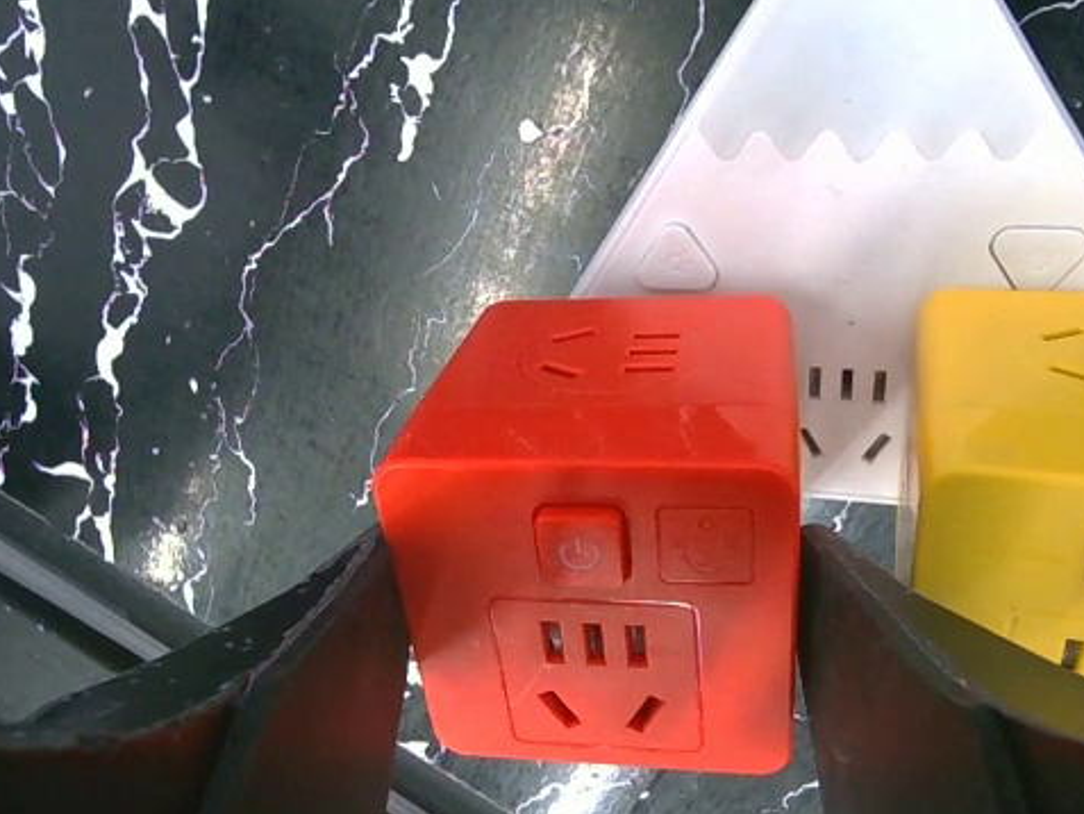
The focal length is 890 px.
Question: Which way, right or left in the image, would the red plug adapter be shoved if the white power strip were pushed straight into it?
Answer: Left

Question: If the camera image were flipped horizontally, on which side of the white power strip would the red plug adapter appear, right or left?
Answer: Right

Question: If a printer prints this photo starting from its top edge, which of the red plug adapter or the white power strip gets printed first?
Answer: The white power strip

